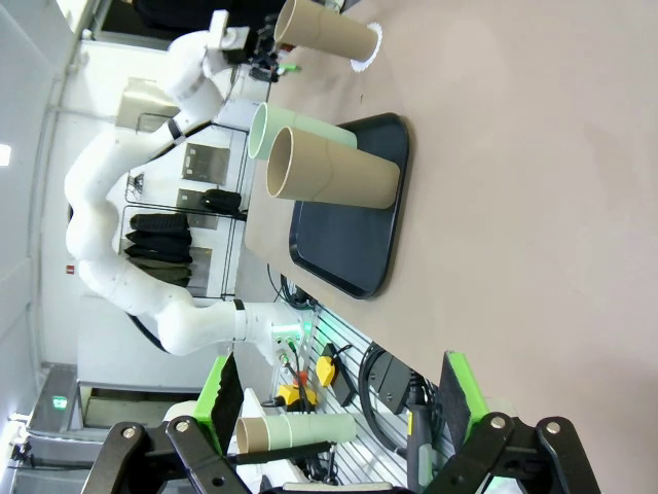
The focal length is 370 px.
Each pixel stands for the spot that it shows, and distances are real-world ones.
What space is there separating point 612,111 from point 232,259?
4.372m

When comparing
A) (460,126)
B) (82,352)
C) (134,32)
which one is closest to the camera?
(460,126)

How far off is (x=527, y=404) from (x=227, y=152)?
4.238 metres

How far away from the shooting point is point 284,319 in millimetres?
993

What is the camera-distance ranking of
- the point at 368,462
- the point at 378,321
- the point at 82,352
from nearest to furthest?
the point at 378,321
the point at 368,462
the point at 82,352

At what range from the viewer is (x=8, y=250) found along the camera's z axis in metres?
2.587

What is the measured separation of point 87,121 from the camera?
10.859 feet

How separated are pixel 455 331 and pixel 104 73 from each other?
4.468 m

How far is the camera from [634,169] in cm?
21.1

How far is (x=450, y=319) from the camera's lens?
0.380m

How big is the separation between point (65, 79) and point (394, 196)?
437.6 centimetres

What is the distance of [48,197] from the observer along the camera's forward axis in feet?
10.765

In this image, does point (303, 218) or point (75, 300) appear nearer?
point (303, 218)

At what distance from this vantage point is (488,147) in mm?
350

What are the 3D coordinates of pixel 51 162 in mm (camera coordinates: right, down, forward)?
(-3097, -1056, 3214)

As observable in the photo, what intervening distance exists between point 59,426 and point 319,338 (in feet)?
12.004

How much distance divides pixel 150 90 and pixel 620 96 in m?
4.370

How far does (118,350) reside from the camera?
3.914m

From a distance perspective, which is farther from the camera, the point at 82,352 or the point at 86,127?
the point at 82,352

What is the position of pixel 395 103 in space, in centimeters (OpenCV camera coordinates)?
(9.2, -22.0, 49.8)

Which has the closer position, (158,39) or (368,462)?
(368,462)

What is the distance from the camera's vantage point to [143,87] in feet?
11.485

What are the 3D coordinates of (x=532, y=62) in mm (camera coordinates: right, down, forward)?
(199, -193, 297)
